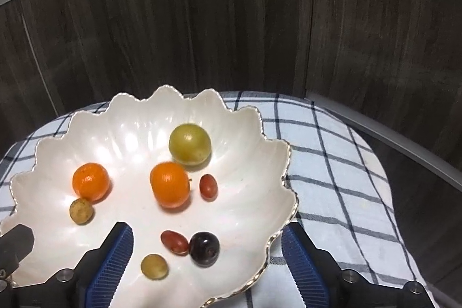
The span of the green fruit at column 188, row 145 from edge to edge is 4.6 cm.
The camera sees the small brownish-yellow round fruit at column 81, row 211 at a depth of 23.2 cm.
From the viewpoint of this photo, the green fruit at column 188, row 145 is 26.2 cm away.
